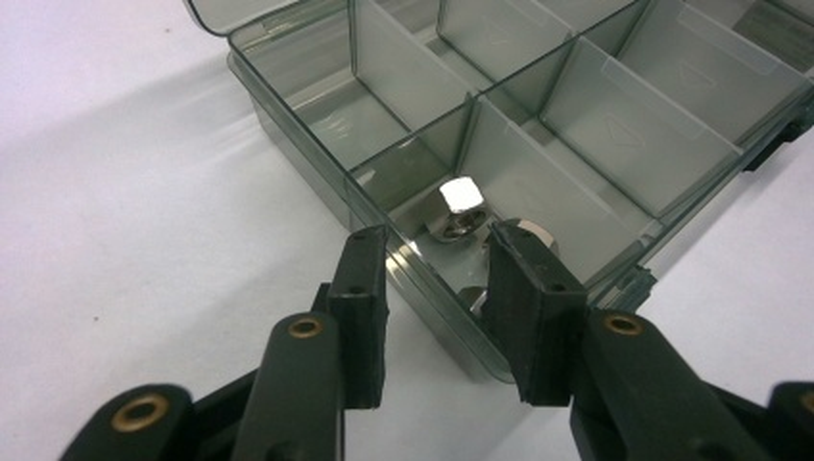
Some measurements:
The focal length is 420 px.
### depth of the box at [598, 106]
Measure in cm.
Depth: 15.1cm.

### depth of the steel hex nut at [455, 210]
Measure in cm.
Depth: 12.0cm.

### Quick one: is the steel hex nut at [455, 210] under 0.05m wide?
yes

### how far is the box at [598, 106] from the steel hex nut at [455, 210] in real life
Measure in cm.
7.5cm

